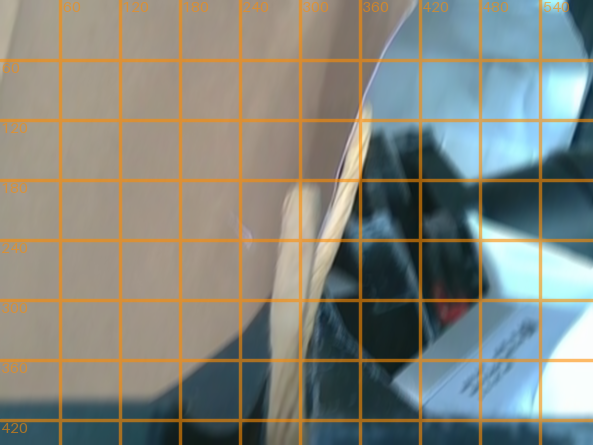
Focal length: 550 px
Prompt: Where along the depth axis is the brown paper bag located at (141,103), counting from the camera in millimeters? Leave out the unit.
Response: 190

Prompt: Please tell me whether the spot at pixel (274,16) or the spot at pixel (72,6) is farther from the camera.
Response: spot at pixel (72,6)

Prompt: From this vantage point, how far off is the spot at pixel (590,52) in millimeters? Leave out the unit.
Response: 386

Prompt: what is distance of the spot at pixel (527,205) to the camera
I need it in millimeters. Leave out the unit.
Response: 160

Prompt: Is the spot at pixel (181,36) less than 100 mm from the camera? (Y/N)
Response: N.

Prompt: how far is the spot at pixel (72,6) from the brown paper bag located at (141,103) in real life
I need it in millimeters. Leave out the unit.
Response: 67

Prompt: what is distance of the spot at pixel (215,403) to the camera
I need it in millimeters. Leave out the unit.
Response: 76

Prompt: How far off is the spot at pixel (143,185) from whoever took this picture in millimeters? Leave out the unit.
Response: 185

